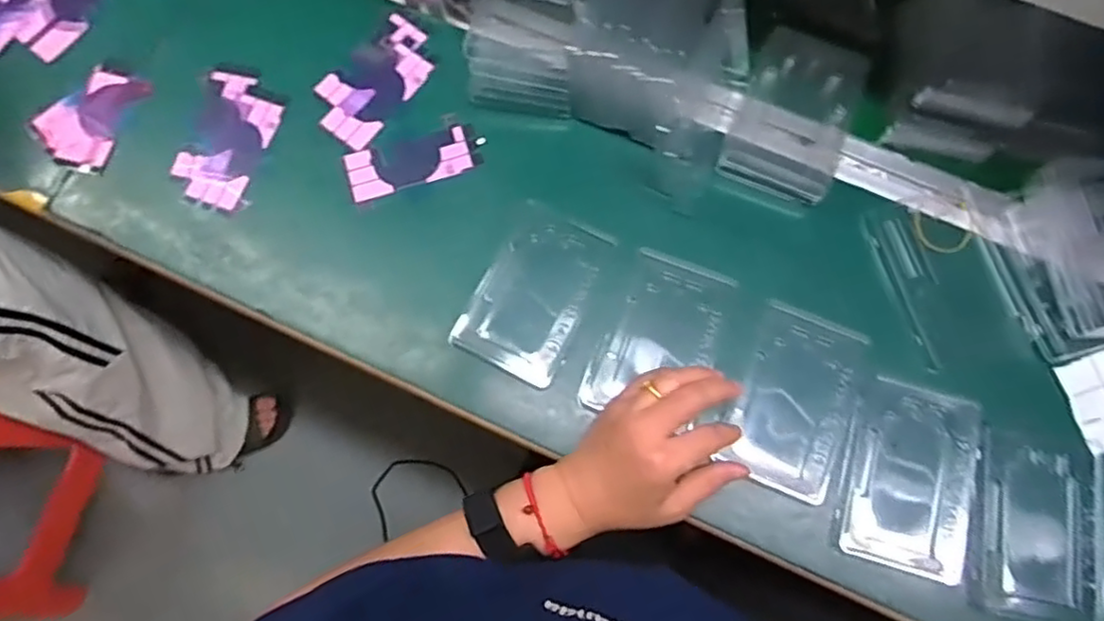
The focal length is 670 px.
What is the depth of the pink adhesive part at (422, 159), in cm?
55.9
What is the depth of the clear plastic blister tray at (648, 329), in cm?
50.9
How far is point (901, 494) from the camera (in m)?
0.480
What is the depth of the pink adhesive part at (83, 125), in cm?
56.9
